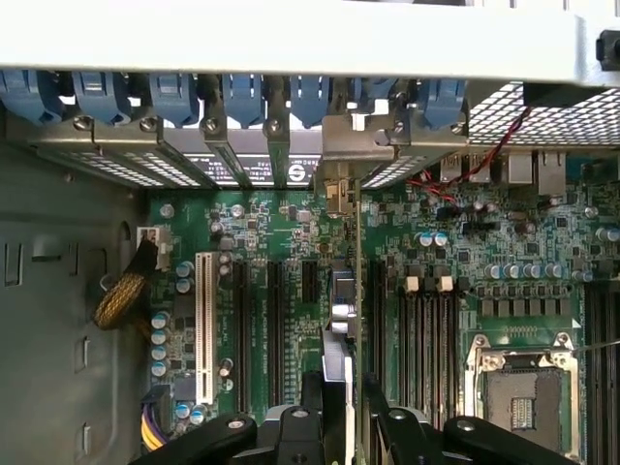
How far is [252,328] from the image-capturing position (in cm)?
23.0

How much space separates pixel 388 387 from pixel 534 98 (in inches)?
7.28

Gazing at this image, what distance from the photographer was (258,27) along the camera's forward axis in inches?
3.22

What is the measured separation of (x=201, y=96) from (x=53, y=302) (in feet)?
0.324

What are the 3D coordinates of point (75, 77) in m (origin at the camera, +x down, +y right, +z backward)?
(-0.044, -0.065, -0.104)

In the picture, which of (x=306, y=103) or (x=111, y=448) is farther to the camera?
(x=111, y=448)

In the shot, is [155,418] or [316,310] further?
[316,310]

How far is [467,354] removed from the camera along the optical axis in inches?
9.40

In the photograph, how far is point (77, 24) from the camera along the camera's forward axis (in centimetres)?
7.9

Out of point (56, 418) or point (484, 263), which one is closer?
point (56, 418)

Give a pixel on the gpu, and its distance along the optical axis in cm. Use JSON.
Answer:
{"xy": [341, 320], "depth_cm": 13.7}

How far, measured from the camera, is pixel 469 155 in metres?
0.225

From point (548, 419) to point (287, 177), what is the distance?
22.5 centimetres

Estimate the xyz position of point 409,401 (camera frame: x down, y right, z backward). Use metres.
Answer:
(0.102, 0.062, -0.235)

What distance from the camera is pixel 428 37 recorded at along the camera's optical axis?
8.5 cm

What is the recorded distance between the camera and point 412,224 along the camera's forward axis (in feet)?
0.784

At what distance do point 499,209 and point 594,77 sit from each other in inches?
6.41

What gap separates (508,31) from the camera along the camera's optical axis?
0.086 metres
